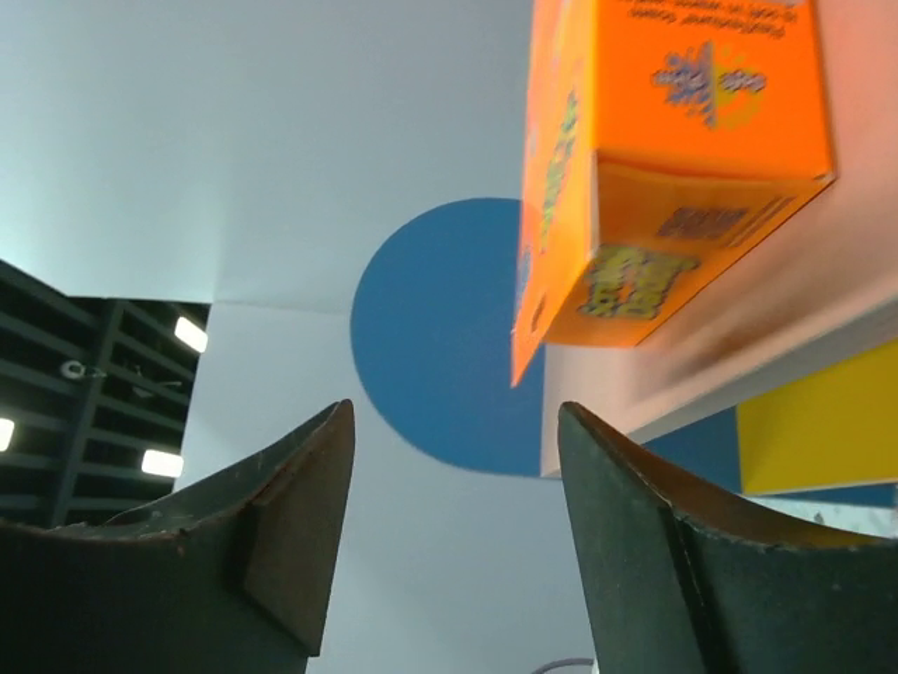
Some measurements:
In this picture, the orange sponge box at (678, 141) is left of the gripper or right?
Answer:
right
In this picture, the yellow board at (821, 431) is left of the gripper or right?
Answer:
right
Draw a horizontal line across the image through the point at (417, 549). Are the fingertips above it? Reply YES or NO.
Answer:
YES
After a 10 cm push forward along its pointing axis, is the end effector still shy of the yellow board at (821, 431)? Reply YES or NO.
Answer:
NO
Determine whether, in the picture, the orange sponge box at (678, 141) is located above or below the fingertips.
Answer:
above
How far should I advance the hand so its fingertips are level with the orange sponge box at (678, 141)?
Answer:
0.9 cm
